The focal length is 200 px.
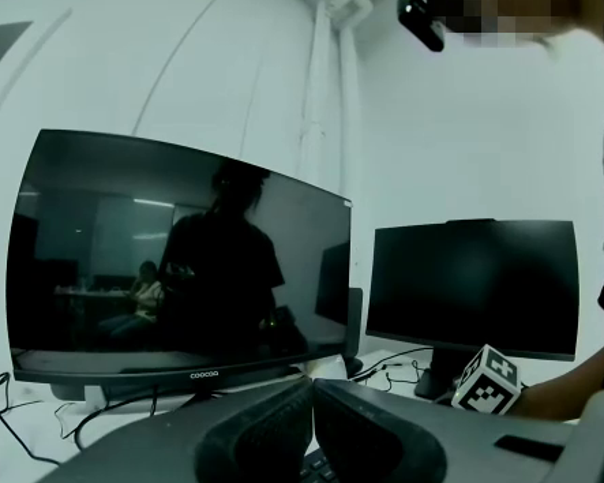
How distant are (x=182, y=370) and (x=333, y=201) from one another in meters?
0.431

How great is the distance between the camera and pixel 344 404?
0.066 metres

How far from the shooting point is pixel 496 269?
370 mm

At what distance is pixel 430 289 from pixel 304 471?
18.83 inches

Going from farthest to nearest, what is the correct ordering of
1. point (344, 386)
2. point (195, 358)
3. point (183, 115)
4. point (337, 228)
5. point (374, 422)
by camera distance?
1. point (183, 115)
2. point (337, 228)
3. point (195, 358)
4. point (344, 386)
5. point (374, 422)

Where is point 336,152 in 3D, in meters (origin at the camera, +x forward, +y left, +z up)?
(0.879, -0.144, 0.390)

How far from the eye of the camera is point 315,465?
16.3 centimetres

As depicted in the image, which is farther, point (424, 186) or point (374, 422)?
point (424, 186)

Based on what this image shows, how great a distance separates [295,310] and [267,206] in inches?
7.73

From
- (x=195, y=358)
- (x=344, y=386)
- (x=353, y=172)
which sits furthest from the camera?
(x=353, y=172)

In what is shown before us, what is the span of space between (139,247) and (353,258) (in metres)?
0.631

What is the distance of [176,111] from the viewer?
0.516 meters

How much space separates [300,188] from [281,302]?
0.734ft

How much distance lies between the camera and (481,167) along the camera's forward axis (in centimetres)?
56.3

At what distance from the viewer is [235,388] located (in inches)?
14.62

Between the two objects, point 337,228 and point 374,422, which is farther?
point 337,228

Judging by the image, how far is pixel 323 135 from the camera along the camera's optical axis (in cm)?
75.0

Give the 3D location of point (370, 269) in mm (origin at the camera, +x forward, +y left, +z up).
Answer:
(767, -264, -103)

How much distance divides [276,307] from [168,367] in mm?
200

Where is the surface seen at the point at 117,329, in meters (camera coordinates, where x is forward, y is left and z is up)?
(0.209, 0.253, -0.107)

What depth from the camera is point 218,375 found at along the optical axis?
27.0 centimetres

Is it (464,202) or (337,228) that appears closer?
(337,228)

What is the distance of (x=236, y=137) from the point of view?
623 mm
